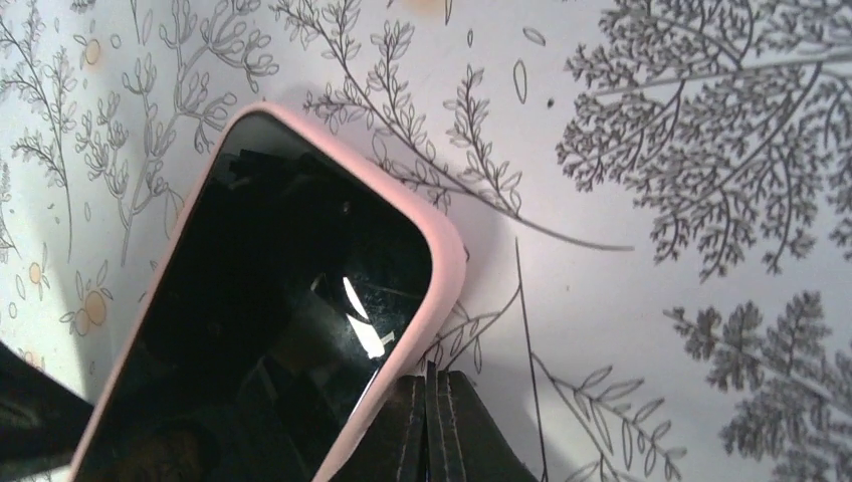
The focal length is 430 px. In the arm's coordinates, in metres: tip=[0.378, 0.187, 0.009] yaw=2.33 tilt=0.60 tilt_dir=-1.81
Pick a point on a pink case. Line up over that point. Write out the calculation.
Pink case: pixel (447, 272)
Where the gripper would land: (441, 394)
Gap right in the picture ~ 0.006 m
Gap up in the picture ~ 0.027 m
Picture right, in the arm's axes = (cos(yaw), sin(yaw)) = (cos(2.33), sin(2.33)) = (-0.688, 0.725)
Picture up, in the arm's axes = (-sin(yaw), cos(yaw)) = (-0.725, -0.688)
Move = gap right * picture right + gap up * picture up = 0.006 * (-0.688, 0.725) + 0.027 * (-0.725, -0.688) = (-0.024, -0.014) m
New position = tip + move = (0.378, 0.187) + (-0.024, -0.014) = (0.354, 0.173) m
Length of the move = sqrt((-0.024)**2 + (-0.014)**2) = 0.028 m
Lined up before moving (within 0.02 m)? 0.028 >= 0.02, so no
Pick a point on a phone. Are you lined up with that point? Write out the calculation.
Phone: pixel (271, 332)
Where the gripper would land: (441, 394)
Gap right in the picture ~ -0.036 m
Gap up in the picture ~ 0.014 m
Picture right, in the arm's axes = (cos(yaw), sin(yaw)) = (cos(2.33), sin(2.33)) = (-0.688, 0.725)
Picture up, in the arm's axes = (-sin(yaw), cos(yaw)) = (-0.725, -0.688)
Move = gap right * picture right + gap up * picture up = -0.036 * (-0.688, 0.725) + 0.014 * (-0.725, -0.688) = (0.015, -0.036) m
New position = tip + move = (0.378, 0.187) + (0.015, -0.036) = (0.393, 0.151) m
Length of the move = sqrt(0.015**2 + (-0.036)**2) = 0.039 m
Lined up (within 0.02 m)? 0.039 >= 0.02, so no
